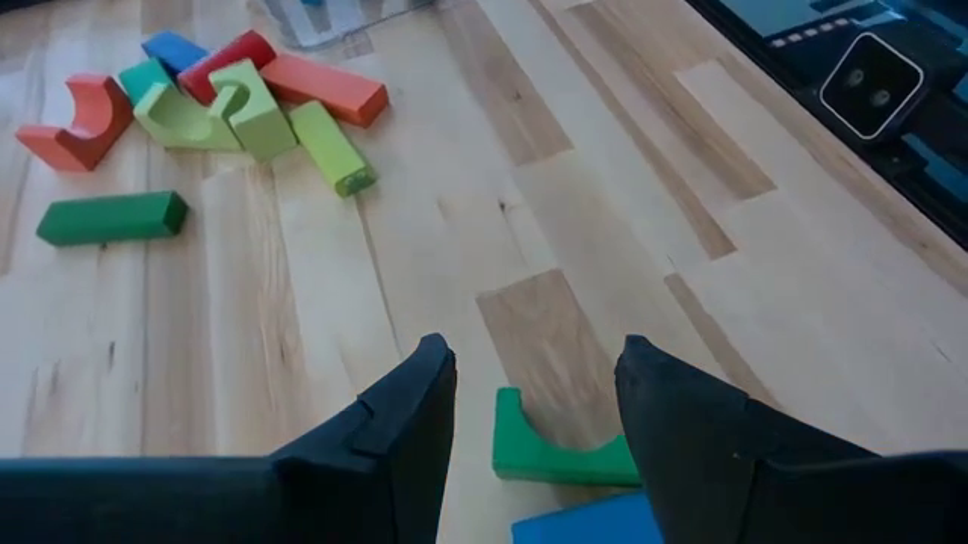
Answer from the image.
An arrow in the image starts at the green block @ column 142, row 216 and ends at the blue block @ column 613, row 520. Ignoring vertical movement, which way does it point, left or right?
Answer:
right
If the image were mirrored left-to-right, which side would the red block @ column 71, row 148 be on relative to the blue block @ column 613, row 520, right or left?
Answer:
right
If the blue block @ column 613, row 520 were picked up and set down right beside the red block @ column 71, row 148, would it have moved mostly away from the camera or toward the camera?
Answer:
away from the camera
Taking max over x of the image's centre point and the green block @ column 142, row 216, which would be picked, the object or the centre?
Answer:
the centre
Which side of the red block @ column 71, row 148 is its near side to the gripper, right or left, as the camera sees it?
Answer:
right
